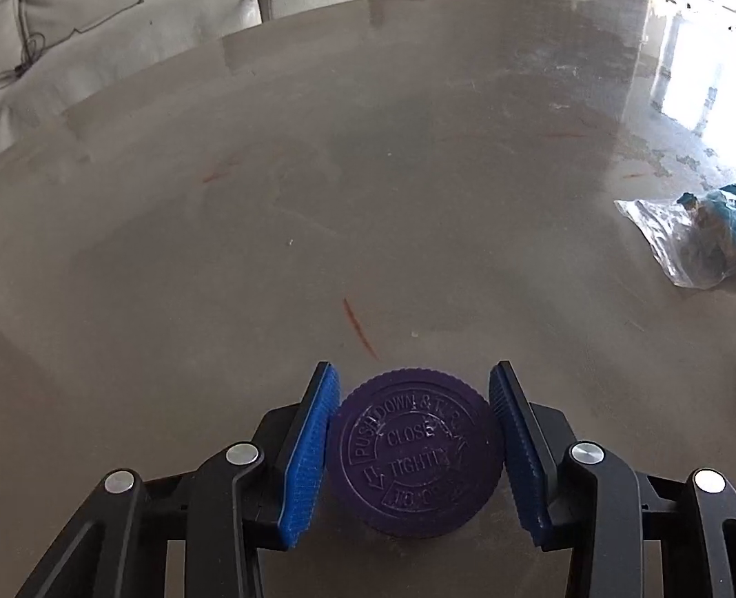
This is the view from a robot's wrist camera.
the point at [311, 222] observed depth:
7.5 inches.
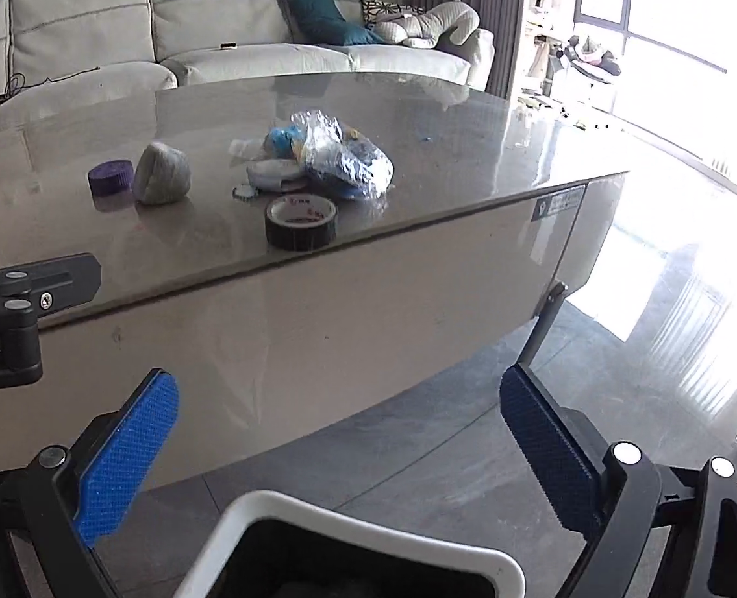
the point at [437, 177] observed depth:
14.1 inches.
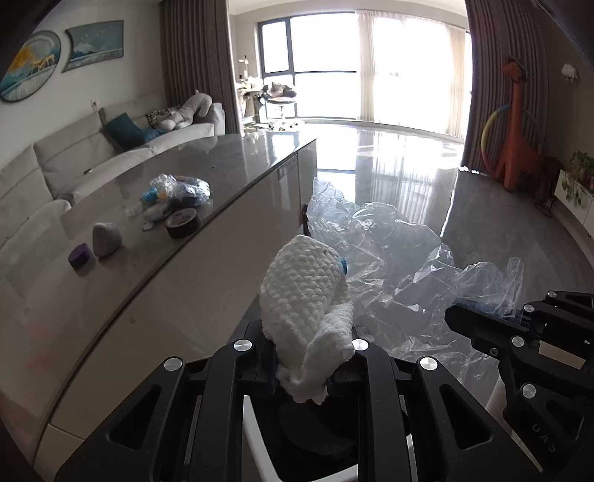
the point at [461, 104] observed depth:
96.3 inches.
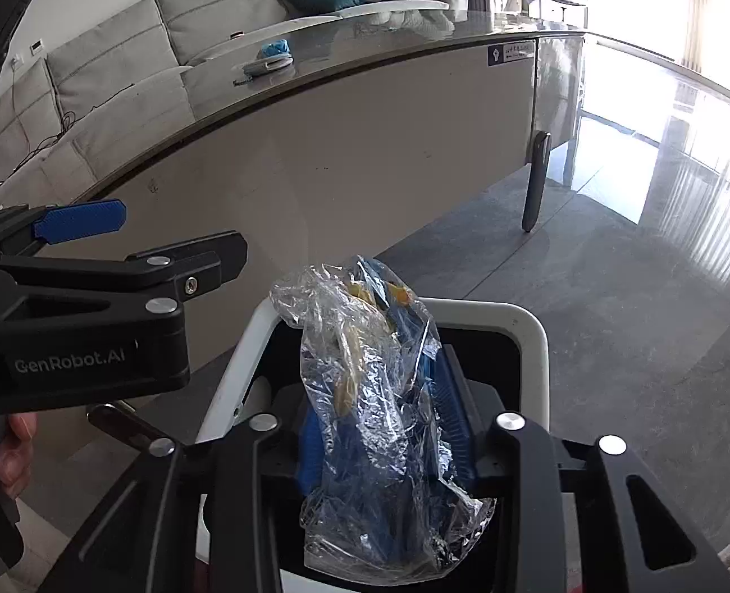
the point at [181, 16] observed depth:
48.9 inches.
